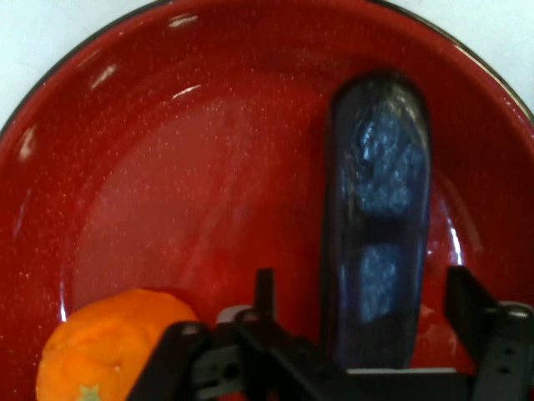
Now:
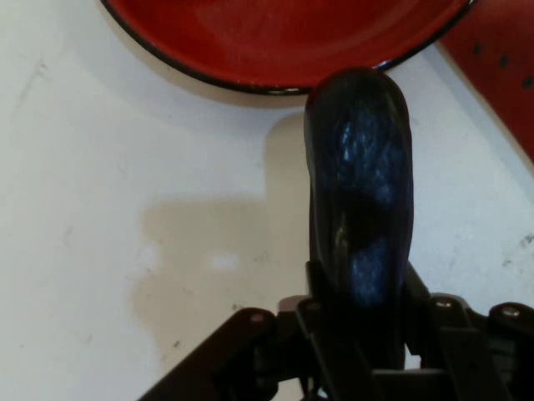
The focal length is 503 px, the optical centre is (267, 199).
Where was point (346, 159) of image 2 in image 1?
moved
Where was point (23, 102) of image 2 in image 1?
out of view
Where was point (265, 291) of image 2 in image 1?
out of view
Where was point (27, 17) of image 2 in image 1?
out of view
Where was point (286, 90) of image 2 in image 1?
out of view
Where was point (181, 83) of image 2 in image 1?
out of view
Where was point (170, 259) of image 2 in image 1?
out of view
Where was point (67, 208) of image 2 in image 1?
out of view
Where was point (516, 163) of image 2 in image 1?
out of view
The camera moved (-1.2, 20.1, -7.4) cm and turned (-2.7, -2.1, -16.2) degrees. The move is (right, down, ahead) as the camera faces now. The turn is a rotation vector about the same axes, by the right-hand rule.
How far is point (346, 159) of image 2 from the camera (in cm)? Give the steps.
In image 1: it moved, so can't triangulate
Estimated depth ≈ 15.0 cm
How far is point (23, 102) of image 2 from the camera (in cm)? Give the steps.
In image 1: out of view, so can't triangulate
Estimated depth ≈ 31.2 cm
